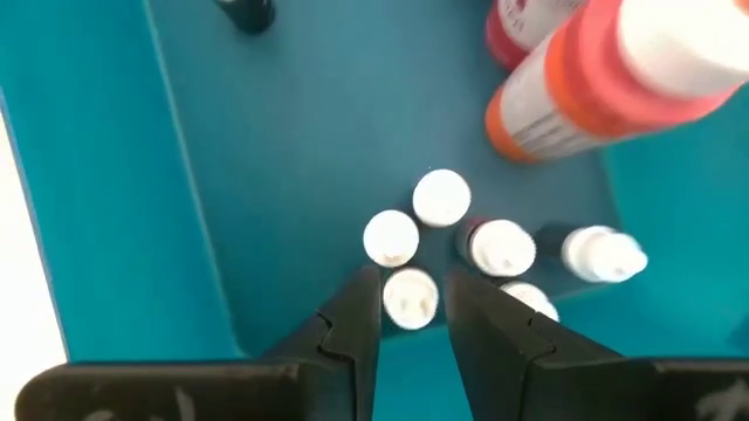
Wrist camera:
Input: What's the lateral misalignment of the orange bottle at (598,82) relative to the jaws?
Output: Best guess: 0.037 m right.
